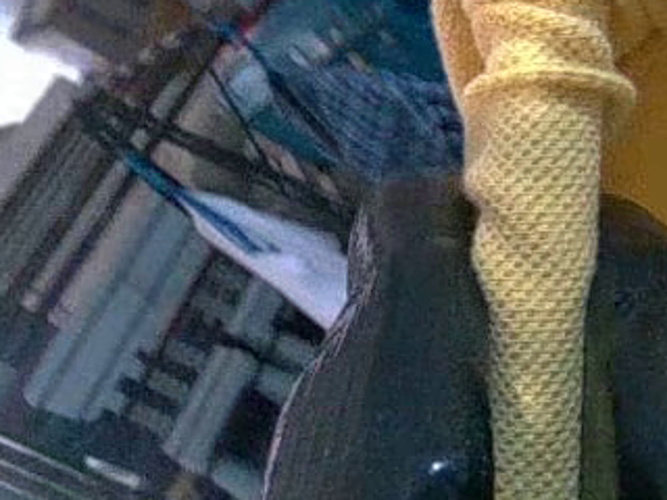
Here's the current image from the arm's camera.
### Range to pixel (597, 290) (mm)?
66

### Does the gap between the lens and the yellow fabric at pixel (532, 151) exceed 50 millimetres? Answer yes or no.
Yes.

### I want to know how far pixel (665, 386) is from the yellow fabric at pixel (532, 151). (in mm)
21

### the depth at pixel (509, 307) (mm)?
66

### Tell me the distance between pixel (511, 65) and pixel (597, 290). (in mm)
20

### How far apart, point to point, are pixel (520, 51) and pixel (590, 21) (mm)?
7

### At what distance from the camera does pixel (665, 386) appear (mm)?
59

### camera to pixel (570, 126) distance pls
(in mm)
67

